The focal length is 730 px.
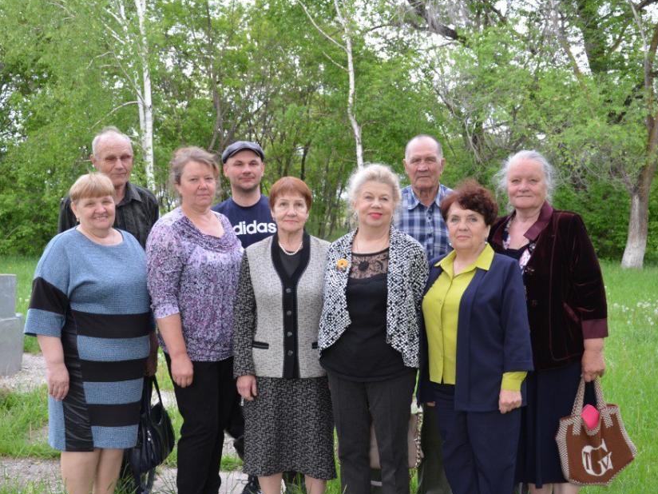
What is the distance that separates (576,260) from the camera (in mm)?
3342

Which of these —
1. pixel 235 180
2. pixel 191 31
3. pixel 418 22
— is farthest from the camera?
pixel 191 31

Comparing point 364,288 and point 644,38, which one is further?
point 644,38

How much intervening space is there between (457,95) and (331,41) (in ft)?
17.7

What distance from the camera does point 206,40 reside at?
2743 centimetres

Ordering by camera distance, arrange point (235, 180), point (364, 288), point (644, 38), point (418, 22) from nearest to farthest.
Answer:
1. point (364, 288)
2. point (235, 180)
3. point (644, 38)
4. point (418, 22)

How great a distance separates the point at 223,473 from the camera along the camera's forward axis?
4.72 m

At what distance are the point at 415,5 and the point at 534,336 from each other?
2081cm

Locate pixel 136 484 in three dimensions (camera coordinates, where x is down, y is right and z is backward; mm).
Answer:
(1282, -1040, -3907)

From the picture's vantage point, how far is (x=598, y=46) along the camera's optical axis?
22.1 metres

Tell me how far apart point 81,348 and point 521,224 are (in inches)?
85.5

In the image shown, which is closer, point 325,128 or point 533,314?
point 533,314

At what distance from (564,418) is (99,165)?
2.84 m

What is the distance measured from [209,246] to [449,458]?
154 cm

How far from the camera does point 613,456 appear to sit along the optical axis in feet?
10.9

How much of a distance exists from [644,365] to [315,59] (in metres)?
20.4

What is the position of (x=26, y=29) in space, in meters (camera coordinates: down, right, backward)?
(-5.58, -7.76, -18.97)

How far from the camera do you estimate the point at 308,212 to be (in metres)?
3.61

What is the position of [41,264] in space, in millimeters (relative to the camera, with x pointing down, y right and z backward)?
(84, -1336, -3391)

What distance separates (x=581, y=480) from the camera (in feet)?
10.6

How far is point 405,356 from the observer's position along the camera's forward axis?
10.5ft

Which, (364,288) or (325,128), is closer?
(364,288)

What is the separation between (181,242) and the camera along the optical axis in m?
3.51
